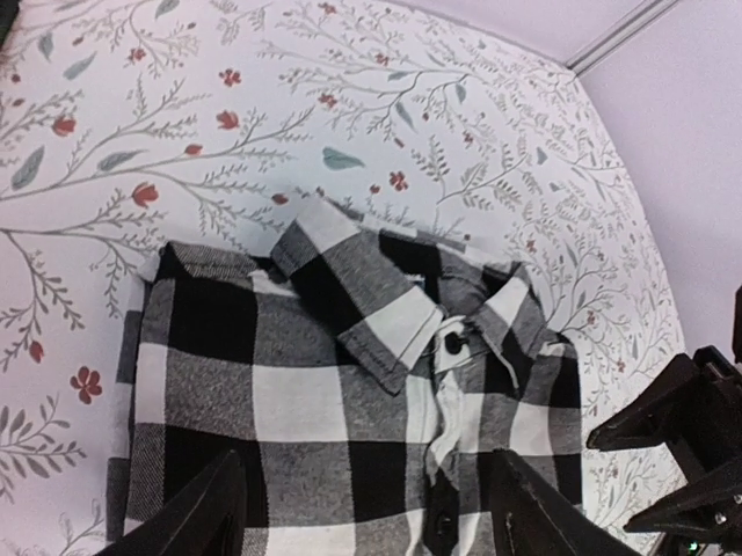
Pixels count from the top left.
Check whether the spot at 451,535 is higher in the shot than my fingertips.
No.
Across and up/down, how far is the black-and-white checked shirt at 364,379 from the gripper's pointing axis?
Left: 2 mm and down: 31 mm.
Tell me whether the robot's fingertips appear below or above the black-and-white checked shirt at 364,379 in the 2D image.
Below.
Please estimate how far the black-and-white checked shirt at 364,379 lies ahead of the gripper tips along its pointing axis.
74 mm.
